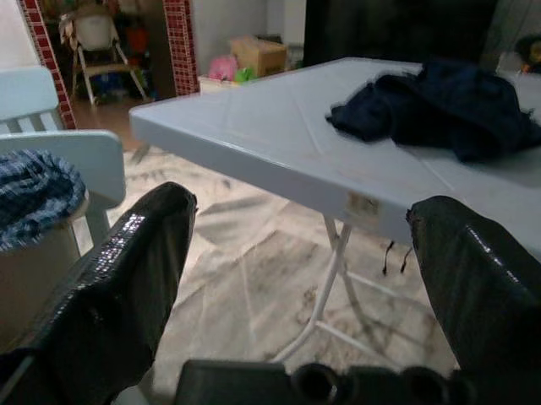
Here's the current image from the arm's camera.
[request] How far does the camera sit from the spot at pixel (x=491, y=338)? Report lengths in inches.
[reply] Around 2.7in.
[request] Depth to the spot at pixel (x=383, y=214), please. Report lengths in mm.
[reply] I'd estimate 298mm.
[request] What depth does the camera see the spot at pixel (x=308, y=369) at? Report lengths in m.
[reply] It's roughly 0.052m from the lens.
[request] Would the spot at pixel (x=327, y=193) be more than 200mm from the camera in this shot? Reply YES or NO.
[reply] YES
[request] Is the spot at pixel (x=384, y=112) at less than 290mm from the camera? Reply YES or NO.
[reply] NO
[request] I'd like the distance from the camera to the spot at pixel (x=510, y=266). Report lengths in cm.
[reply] Maybe 6.6cm.
